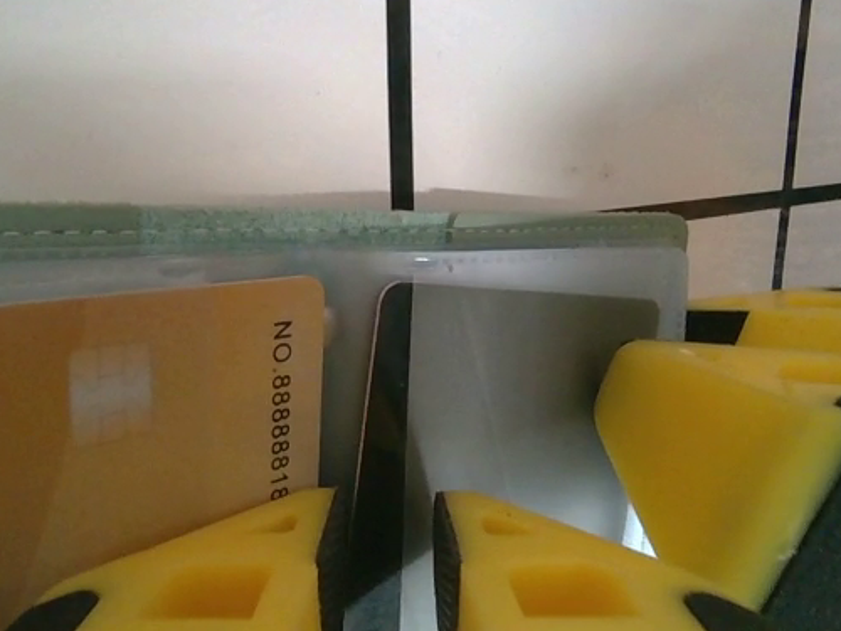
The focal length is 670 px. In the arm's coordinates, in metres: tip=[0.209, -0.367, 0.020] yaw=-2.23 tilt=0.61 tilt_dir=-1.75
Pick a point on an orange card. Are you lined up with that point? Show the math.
Orange card: at (51, 441)
Spot straight below the gripper: (379, 509)
Error right in the picture ~ -0.041 m
Error up in the picture ~ 0.022 m
Picture right, in the arm's axes = (cos(yaw), sin(yaw)) = (cos(-2.23), sin(-2.23)) = (-0.612, -0.790)
Picture up, in the arm's axes = (-sin(yaw), cos(yaw)) = (0.790, -0.612)
Move = error right * picture right + error up * picture up = -0.041 * (-0.612, -0.790) + 0.022 * (0.790, -0.612) = (0.042, 0.019) m
New position = tip + move = (0.209, -0.367) + (0.042, 0.019) = (0.251, -0.348) m
Distance to move = sqrt(0.042**2 + 0.019**2) = 0.046 m
Lined up (within 0.02 m)? 0.046 >= 0.02, so no
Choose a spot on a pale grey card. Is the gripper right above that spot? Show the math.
Pale grey card: at (520, 374)
Spot straight below the gripper: (379, 509)
Error right in the picture ~ 0.027 m
Error up in the picture ~ 0.016 m
Picture right, in the arm's axes = (cos(yaw), sin(yaw)) = (cos(-2.23), sin(-2.23)) = (-0.612, -0.790)
Picture up, in the arm's axes = (-sin(yaw), cos(yaw)) = (0.790, -0.612)
Move = error right * picture right + error up * picture up = 0.027 * (-0.612, -0.790) + 0.016 * (0.790, -0.612) = (-0.004, -0.031) m
New position = tip + move = (0.209, -0.367) + (-0.004, -0.031) = (0.205, -0.398) m
Distance to move = sqrt((-0.004)**2 + (-0.031)**2) = 0.031 m
Lined up (within 0.02 m)? 0.031 >= 0.02, so no
